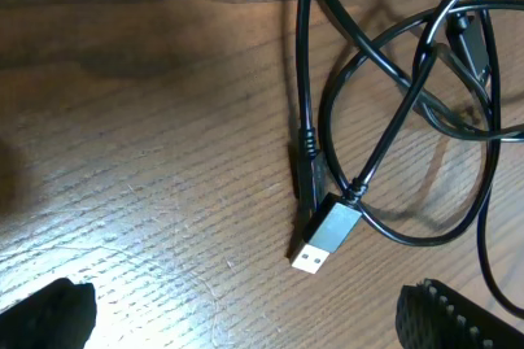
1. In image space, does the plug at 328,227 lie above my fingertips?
yes
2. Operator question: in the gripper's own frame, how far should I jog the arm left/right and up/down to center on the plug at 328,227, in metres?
0.032 right; 0.026 down
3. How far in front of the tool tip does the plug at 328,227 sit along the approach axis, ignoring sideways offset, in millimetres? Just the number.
65
